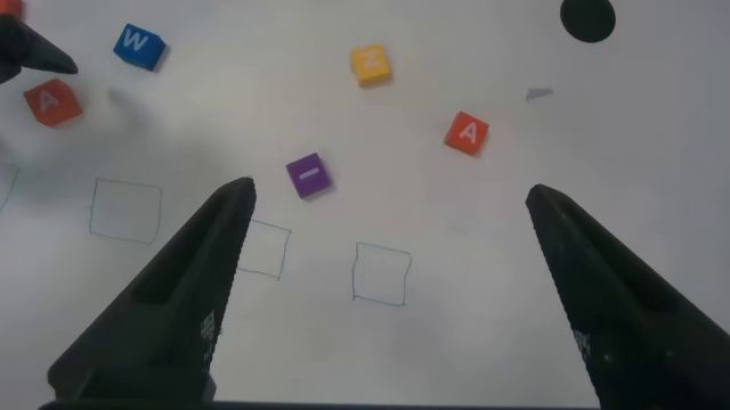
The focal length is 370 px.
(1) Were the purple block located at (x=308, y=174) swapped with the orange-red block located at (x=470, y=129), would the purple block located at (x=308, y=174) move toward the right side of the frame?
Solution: yes
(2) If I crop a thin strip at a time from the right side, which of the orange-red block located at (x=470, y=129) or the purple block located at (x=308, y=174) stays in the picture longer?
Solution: the purple block
